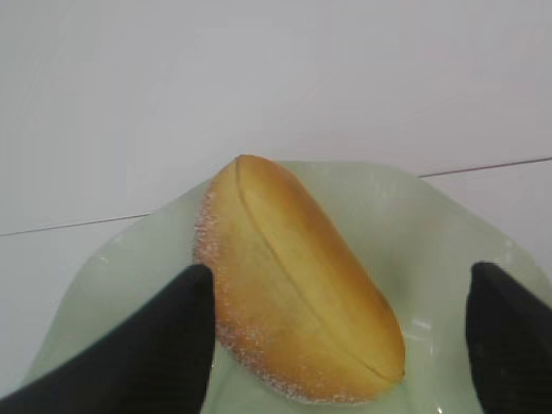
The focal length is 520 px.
What is the projected distance from the fingertips to the bread located at (305, 319) along the approach direction?
A) 3.4 cm
B) 1.7 cm
C) 12.9 cm
D) 6.6 cm
-> D
How far is the bread located at (305, 319) displaced vertically from the end effector's aim, in the end effector frame?
A) 5.6 cm down
B) 5.6 cm up
-> A
Where does the bread located at (305, 319) sit laterally compared with the fingertips, in cm?
-> 1.3 cm left
